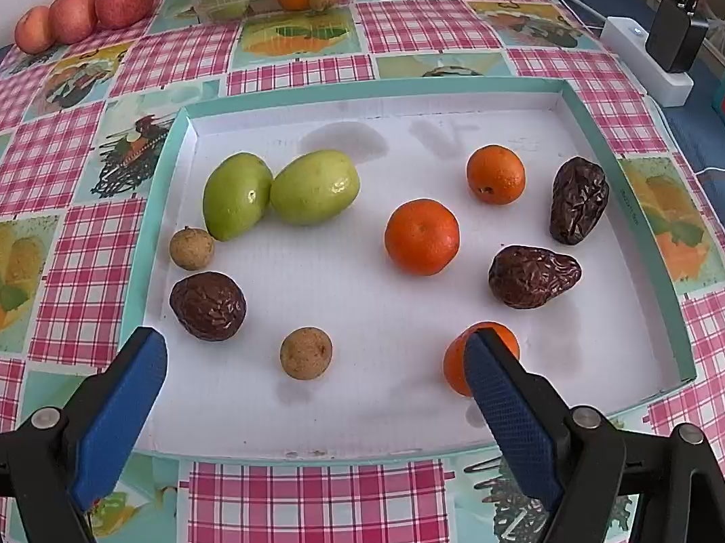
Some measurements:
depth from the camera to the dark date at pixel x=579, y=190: About 206 mm.
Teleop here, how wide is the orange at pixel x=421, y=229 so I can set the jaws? About 38 mm.
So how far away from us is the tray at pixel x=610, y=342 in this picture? About 180 mm.
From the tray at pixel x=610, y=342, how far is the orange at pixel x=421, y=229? About 129 mm.
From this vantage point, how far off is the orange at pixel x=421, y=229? About 199 mm.
